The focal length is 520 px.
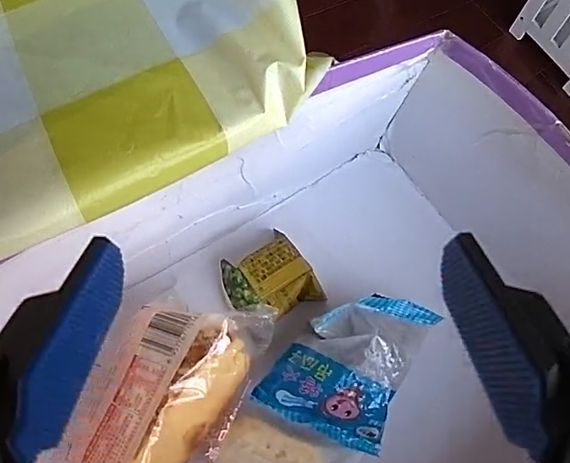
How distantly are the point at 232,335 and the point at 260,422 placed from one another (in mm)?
54

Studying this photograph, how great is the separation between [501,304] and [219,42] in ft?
0.469

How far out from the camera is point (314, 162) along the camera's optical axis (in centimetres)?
30.2

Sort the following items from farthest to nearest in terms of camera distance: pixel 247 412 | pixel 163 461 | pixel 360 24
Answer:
pixel 360 24 > pixel 247 412 > pixel 163 461

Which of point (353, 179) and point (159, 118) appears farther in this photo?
point (353, 179)

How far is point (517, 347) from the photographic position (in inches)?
3.14

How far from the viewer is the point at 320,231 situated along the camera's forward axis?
0.318 m

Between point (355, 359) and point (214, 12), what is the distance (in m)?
0.176

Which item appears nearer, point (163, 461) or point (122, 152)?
point (122, 152)

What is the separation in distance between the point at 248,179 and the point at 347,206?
8.4 cm

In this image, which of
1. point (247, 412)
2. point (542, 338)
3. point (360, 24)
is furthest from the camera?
point (360, 24)

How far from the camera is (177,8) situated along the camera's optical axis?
0.190 metres

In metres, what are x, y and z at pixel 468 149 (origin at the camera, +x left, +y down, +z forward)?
(-0.106, -0.044, 0.286)

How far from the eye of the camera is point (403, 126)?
314 mm

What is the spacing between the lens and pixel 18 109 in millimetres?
165

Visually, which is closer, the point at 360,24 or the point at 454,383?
the point at 454,383

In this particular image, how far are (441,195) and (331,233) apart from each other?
0.250 ft

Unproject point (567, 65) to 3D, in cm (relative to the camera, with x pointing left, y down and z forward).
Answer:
(-63.1, -33.7, 99.4)

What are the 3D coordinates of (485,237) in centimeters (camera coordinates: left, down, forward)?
(-12.6, 0.8, 31.3)

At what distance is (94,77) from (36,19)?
0.041 m

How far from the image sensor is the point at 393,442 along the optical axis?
0.907ft

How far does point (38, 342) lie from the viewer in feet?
0.267

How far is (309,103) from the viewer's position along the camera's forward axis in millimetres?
230
